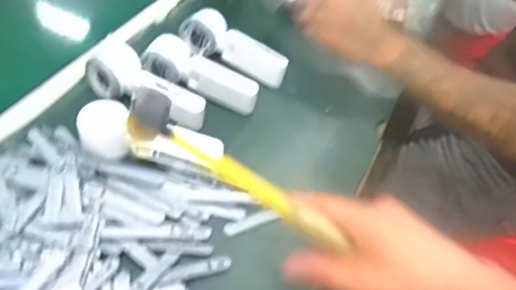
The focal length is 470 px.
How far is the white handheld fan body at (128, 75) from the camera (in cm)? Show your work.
Opposite edges: (93, 55), (198, 130)
Actual size ≈ 16.8 cm
Apparent size = √((198 - 93)² + (130 - 55)²) = 129 px
Depth = focal length · actual size / apparent size = 470 · 16.8 / 129 = 61.2 cm
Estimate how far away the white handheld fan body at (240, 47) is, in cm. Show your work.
Opposite edges: (188, 17), (282, 81)
Actual size ≈ 16.5 cm
Apparent size = √((282 - 188)² + (81 - 17)²) = 114 px
Depth = focal length · actual size / apparent size = 470 · 16.5 / 114 = 68.0 cm
